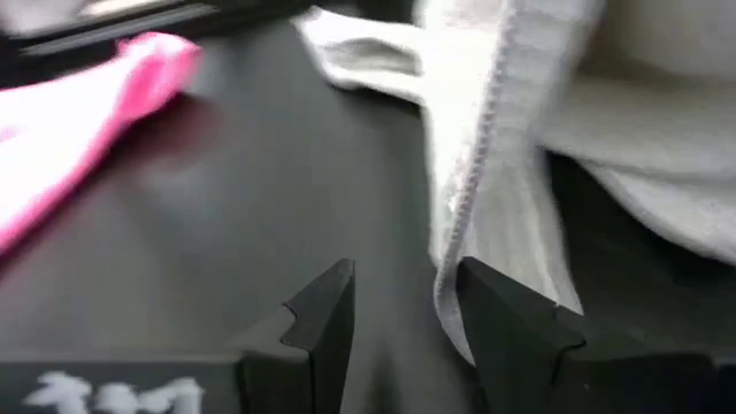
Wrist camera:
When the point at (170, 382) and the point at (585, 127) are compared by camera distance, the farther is the point at (585, 127).
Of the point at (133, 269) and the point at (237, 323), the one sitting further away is the point at (133, 269).
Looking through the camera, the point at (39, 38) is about 14.2in away.
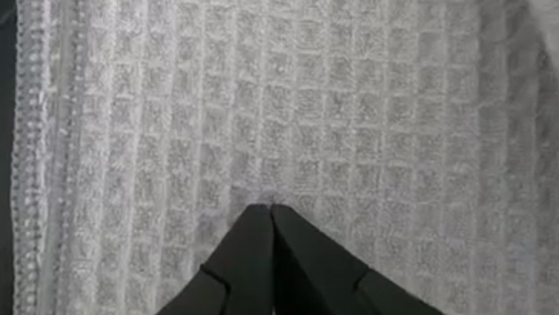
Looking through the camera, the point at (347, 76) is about 4.9in away.
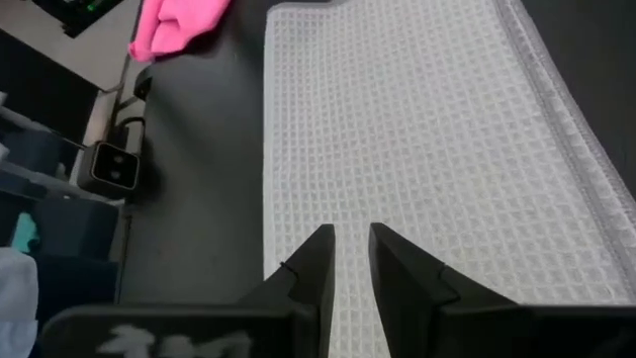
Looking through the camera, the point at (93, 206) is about 39.3in away.
